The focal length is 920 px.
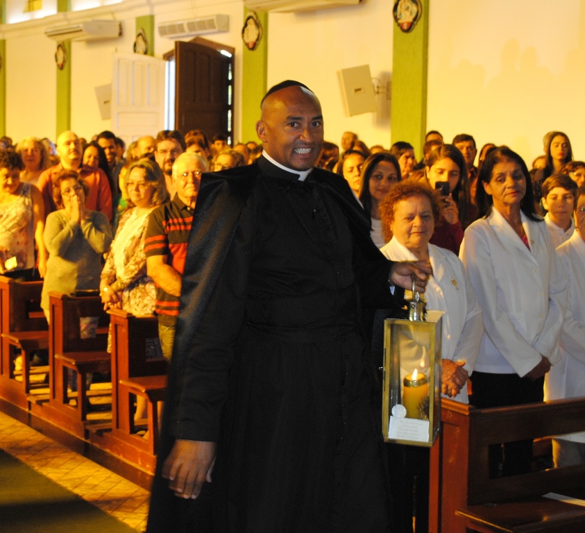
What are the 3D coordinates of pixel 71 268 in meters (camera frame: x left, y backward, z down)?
(1.65, -6.88, 0.02)

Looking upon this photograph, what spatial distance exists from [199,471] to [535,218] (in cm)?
254

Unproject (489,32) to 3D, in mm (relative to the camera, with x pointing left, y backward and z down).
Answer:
(-2400, -11211, -2844)

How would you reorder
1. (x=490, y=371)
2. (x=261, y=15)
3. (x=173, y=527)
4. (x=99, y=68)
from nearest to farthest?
(x=173, y=527) < (x=490, y=371) < (x=261, y=15) < (x=99, y=68)

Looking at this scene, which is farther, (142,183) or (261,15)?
(261,15)

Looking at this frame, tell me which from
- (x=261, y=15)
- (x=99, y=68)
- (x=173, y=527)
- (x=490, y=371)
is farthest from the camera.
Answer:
(x=99, y=68)

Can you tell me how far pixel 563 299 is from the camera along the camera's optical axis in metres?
4.66

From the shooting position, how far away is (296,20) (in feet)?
45.1

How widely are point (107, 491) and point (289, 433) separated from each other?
2.47 m

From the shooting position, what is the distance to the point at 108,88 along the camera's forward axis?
17.3 m

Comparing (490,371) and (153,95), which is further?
(153,95)

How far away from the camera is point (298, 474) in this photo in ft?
9.27

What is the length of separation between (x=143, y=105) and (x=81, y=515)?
1193 centimetres

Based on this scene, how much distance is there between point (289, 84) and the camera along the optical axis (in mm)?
2881

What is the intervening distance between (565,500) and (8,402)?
474 centimetres

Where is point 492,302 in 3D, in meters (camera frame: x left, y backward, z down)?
(-0.95, -4.40, 0.17)

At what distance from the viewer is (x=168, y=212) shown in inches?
205

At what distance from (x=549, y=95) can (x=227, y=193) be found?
8.67m

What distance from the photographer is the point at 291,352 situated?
2832mm

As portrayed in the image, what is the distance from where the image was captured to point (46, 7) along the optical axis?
1938cm

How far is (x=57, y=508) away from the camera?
15.4 feet

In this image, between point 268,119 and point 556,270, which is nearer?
point 268,119

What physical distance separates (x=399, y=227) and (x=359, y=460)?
4.99 ft
